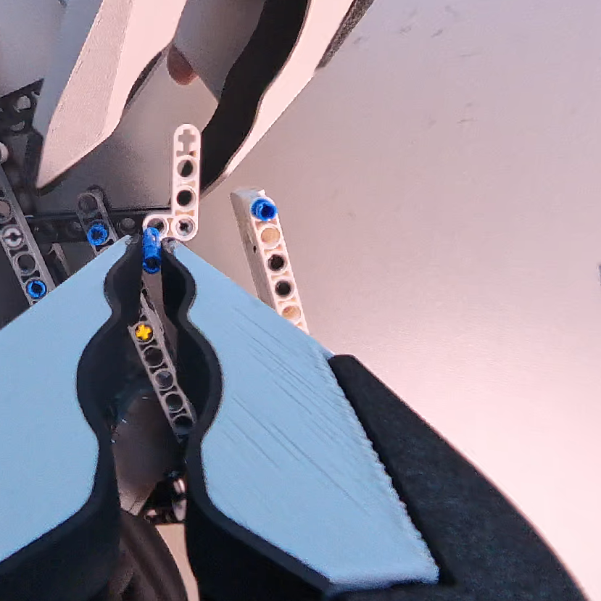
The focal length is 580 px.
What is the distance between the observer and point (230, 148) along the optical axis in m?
0.19

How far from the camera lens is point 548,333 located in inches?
11.78

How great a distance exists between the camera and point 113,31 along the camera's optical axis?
12.3 centimetres

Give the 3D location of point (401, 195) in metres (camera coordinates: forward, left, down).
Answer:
(0.265, -0.037, -0.045)

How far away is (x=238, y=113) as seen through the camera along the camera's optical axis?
0.604 feet

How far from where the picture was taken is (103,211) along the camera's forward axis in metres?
0.16

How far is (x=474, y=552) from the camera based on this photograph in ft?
0.24

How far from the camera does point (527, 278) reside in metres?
0.29

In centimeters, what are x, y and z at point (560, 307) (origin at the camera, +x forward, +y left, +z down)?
(30.0, -10.9, 0.2)

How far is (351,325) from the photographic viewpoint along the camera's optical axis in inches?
10.27

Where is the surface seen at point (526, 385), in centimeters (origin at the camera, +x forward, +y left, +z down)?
(29.7, -9.5, 3.8)

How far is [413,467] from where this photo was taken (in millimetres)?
83
